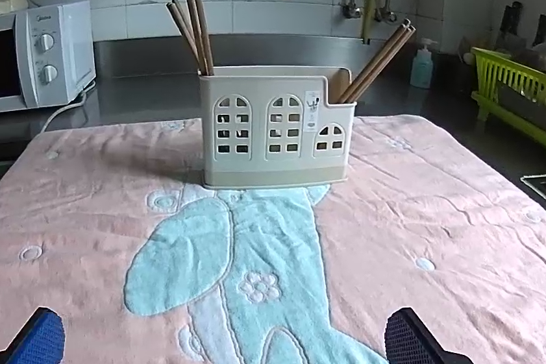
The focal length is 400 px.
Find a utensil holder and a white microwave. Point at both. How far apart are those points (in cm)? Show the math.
Utensil holder: at (273, 122), depth ≈ 47.1 cm
White microwave: at (31, 58), depth ≈ 80.9 cm
Offset across the image ≈ 55.5 cm
Depth offset = 80.9 − 47.1 = 33.8 cm
Total distance = √(offset across the image² + depth offset²) = √(55.5² + 33.8²) = 65.0 cm
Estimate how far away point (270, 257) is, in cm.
38.7
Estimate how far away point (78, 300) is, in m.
0.330
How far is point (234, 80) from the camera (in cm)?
44.3
